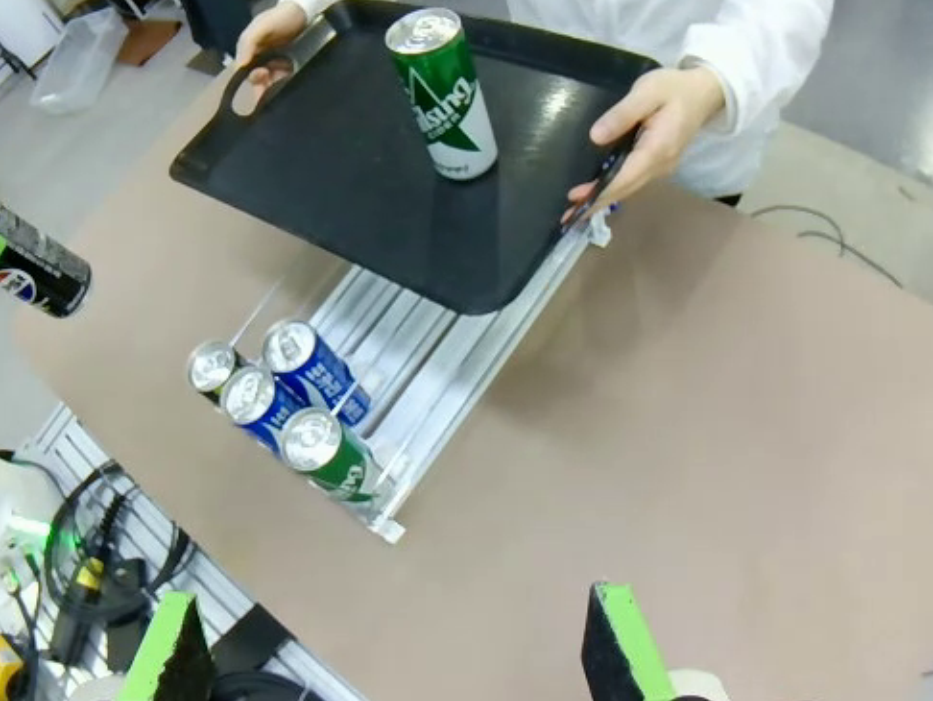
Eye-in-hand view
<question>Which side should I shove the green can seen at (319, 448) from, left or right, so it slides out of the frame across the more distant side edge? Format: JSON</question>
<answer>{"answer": "left"}</answer>
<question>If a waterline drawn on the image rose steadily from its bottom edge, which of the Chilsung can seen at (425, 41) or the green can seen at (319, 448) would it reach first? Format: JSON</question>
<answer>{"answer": "the green can"}</answer>
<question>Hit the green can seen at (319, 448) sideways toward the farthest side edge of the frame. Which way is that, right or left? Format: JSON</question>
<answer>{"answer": "right"}</answer>
